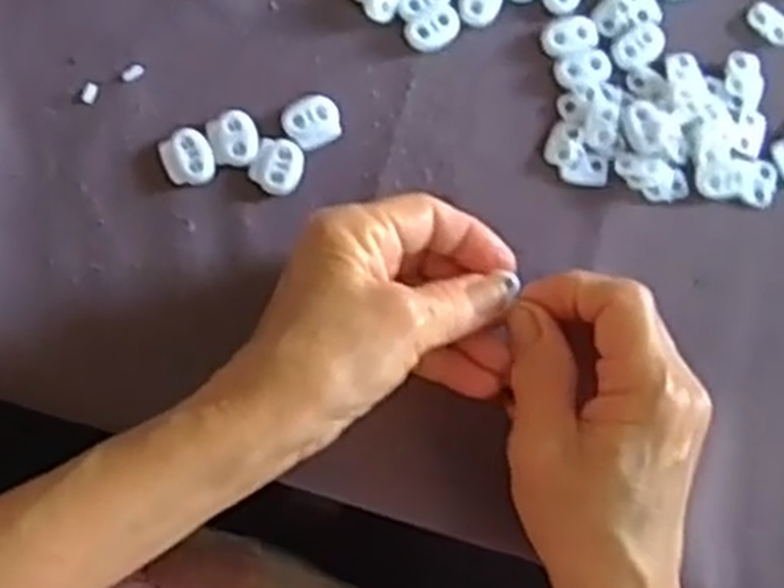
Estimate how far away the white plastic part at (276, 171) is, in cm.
40.3
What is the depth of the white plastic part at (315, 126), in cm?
40.7
